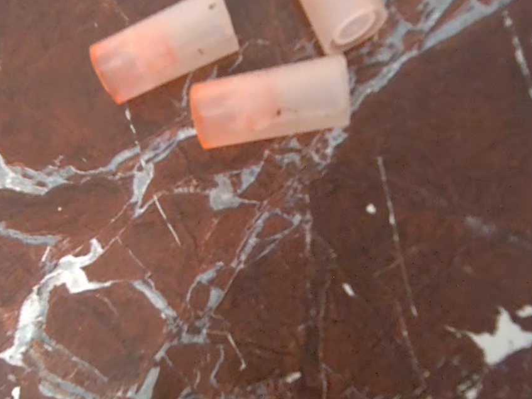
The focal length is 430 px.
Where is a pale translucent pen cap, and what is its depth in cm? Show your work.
Position in the image: (185, 36)
Opposite edges: (98, 75), (229, 16)
Span in pixels = sqrt((229 - 98)**2 + (75 - 16)**2) = 144 px
Physical span ~ 3.6 cm
Depth = focal length * physical span / span in pixels = 430 * 3.6 / 144 = 10.8 cm
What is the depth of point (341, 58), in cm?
9.2
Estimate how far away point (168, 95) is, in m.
0.116
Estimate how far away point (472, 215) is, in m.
0.095
